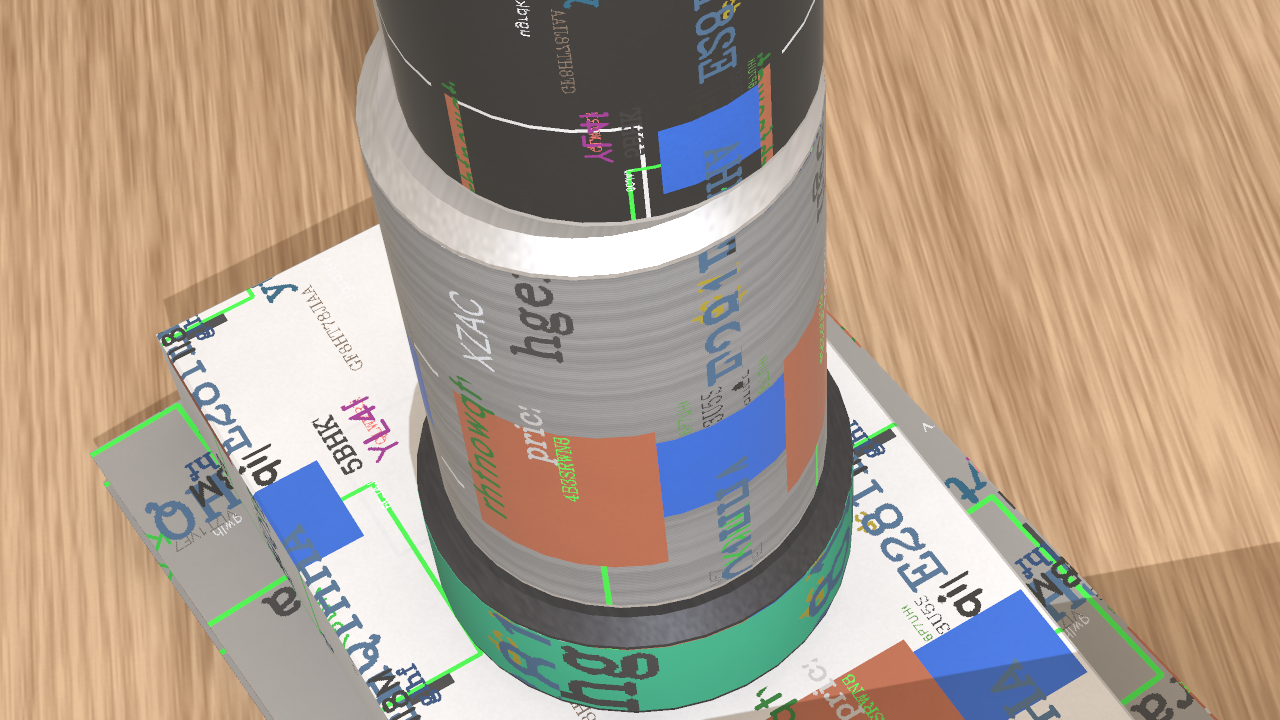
<question>Which is closer to the camera if you compare the can seen at (613, 367) and point (404, 530)?</question>
<answer>can seen at (613, 367)</answer>
<question>How far apart, point to point, are point (1173, 229) and the can seen at (613, 367)? Use mm. Leave out the unit.</question>
<answer>248</answer>
<question>I'm checking: point (802, 420) further than 900 mm from the camera?</question>
<answer>No.</answer>
<question>Tell me how far into the scene point (1173, 229) sits, measured from the camera. Use mm. Leave out the unit.</question>
<answer>594</answer>
<question>How much distance separates the camera from point (589, 633)? Use mm. Leave out the unit.</question>
<answer>456</answer>
